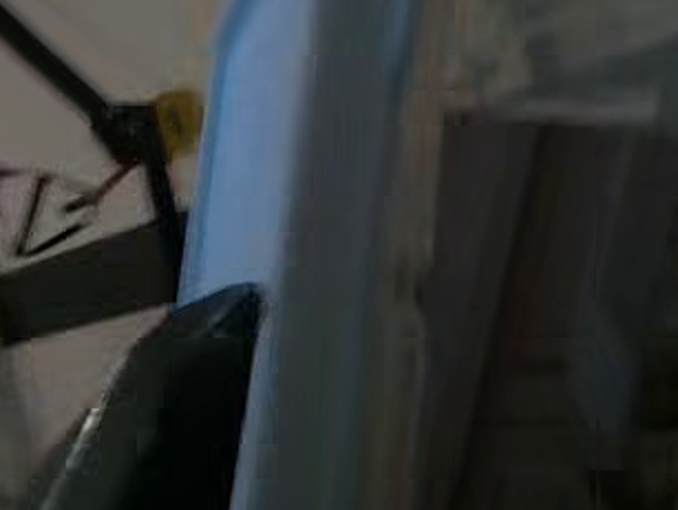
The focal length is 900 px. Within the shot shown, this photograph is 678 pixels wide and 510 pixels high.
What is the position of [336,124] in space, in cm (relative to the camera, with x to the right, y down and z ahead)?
(0.0, -1.5, 10.3)

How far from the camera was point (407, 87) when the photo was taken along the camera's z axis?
0.10 m

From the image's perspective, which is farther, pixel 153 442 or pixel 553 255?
pixel 553 255

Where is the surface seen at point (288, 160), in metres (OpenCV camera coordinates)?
(-0.006, -0.011, 0.105)

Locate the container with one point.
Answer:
(500,296)

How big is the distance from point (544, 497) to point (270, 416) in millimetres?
43

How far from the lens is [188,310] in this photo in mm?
95

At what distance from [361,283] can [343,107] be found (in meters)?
0.02

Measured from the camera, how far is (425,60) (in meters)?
0.10

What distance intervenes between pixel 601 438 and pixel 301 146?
58mm

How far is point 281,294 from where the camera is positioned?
102mm

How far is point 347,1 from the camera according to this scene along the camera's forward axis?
10.7 cm

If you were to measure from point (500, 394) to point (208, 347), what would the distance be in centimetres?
5.0

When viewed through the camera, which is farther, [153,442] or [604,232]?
[604,232]

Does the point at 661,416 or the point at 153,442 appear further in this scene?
the point at 661,416

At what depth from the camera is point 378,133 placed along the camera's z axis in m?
0.10

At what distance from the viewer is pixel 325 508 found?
99 mm

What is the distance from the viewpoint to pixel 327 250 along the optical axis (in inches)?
4.02
